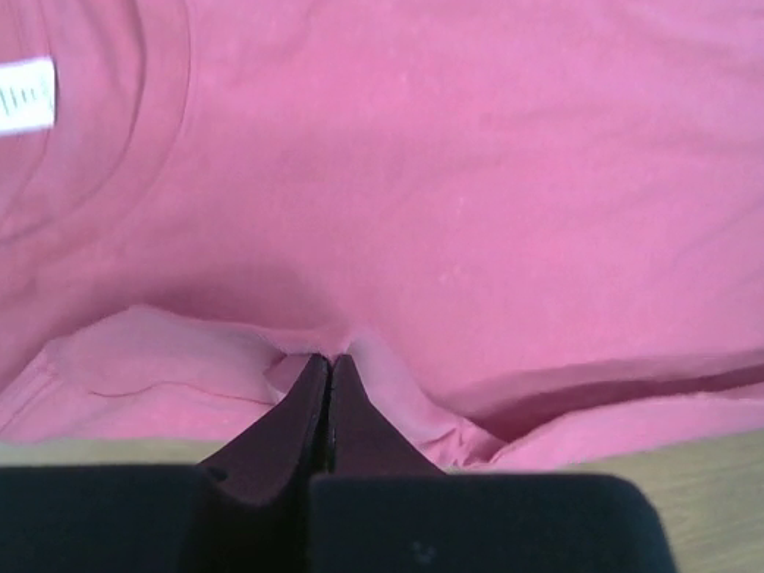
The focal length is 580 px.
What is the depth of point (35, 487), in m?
0.033
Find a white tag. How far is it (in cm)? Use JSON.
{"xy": [9, 98], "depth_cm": 23.7}
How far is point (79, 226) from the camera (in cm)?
26.4
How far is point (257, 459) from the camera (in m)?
0.082
